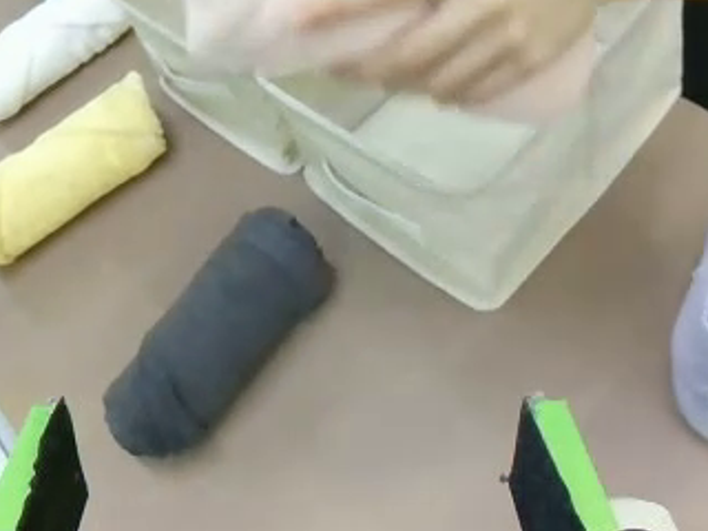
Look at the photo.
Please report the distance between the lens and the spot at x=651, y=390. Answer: 53.6 cm
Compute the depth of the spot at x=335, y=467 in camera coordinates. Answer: 56.5 cm
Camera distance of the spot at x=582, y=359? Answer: 56.0 cm
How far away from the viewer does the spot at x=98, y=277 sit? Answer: 70.2 cm
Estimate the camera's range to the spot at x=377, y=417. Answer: 57.6 cm
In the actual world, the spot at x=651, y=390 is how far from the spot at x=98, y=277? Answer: 47.6 cm
